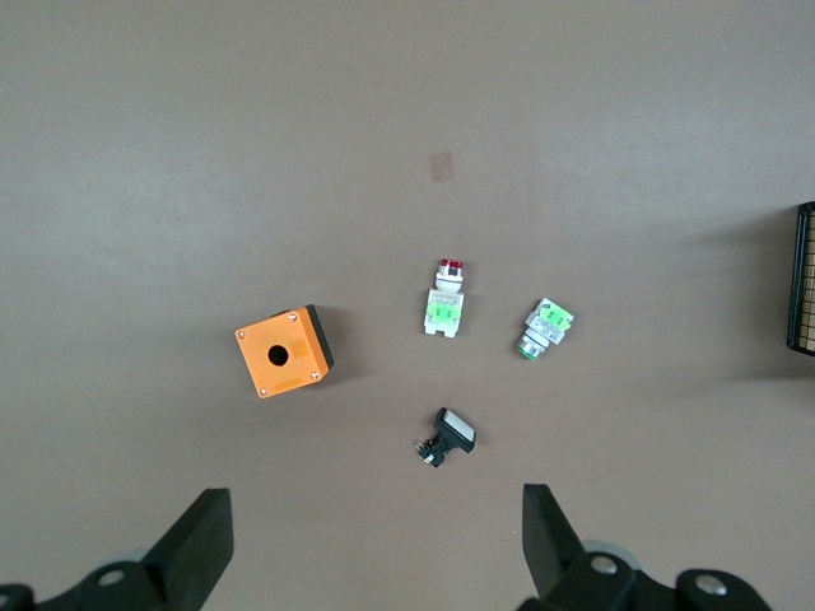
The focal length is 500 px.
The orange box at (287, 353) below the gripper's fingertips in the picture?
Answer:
No.
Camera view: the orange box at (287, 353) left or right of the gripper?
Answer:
Easy: left.
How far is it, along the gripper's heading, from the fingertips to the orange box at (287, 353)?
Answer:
The orange box at (287, 353) is 356 mm ahead.
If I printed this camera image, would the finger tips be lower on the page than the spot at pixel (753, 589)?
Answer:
No.
